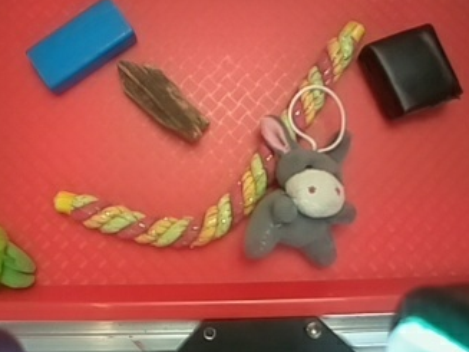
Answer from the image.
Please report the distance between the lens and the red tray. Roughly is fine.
27 centimeters.
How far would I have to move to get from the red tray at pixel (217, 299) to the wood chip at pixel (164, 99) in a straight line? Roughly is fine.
12 centimeters.
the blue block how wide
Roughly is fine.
3 centimeters.
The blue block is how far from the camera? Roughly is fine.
28 centimeters.
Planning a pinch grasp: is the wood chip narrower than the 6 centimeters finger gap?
Yes.
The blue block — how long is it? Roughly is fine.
6 centimeters.
